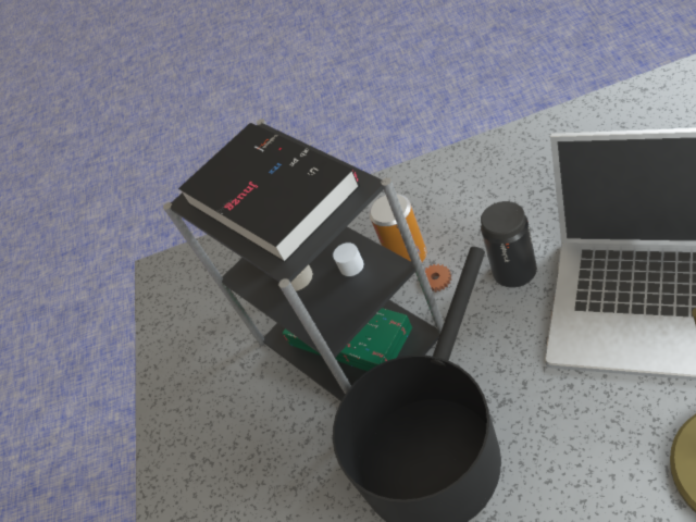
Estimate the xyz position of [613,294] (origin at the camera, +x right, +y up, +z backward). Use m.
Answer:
(0.379, -0.047, -1.117)

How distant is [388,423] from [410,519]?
173 mm

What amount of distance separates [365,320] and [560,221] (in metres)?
0.360

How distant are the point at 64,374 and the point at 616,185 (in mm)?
1734

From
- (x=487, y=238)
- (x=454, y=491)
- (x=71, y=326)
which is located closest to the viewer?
(x=454, y=491)

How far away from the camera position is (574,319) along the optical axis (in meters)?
1.112

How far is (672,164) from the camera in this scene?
1.045 m

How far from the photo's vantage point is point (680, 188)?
3.504 ft

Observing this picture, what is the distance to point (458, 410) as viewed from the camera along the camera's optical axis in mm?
1086

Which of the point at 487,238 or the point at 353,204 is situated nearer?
the point at 353,204

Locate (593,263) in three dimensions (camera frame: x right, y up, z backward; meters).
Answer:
(0.363, -0.004, -1.161)

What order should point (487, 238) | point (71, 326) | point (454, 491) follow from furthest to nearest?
1. point (71, 326)
2. point (487, 238)
3. point (454, 491)

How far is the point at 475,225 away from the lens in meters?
1.290

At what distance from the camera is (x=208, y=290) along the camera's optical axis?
1.381 meters

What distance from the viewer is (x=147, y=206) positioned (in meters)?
2.639

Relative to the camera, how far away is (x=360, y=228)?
4.474 ft

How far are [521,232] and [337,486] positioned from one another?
43.8 cm

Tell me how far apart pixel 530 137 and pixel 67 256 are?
1.766 metres

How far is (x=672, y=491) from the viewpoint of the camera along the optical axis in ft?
3.087

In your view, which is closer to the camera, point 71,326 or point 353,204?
point 353,204

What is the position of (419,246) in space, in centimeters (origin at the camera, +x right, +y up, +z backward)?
(11.3, 2.3, -124.4)

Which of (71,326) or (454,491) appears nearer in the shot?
(454,491)

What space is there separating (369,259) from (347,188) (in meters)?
0.180
